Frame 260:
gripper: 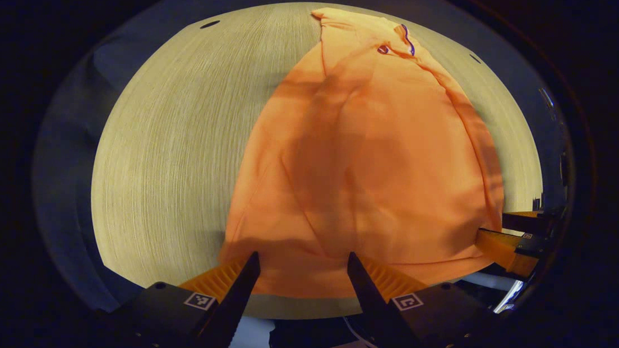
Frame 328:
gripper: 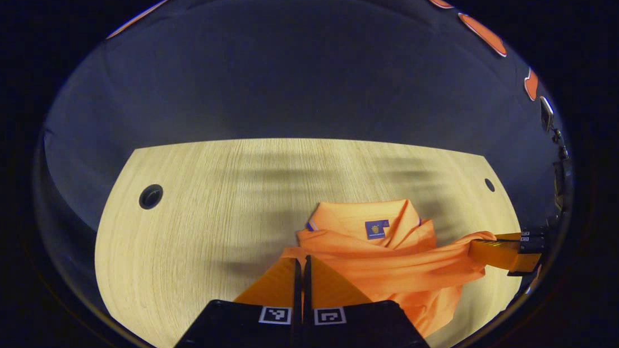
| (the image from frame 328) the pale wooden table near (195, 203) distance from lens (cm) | 24 |
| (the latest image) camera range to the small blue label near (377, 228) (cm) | 24 |
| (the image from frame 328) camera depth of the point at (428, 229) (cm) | 24 |
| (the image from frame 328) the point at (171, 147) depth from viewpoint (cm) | 31 |
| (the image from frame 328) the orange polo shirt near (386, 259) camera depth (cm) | 20 |
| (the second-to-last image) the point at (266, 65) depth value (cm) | 18 |
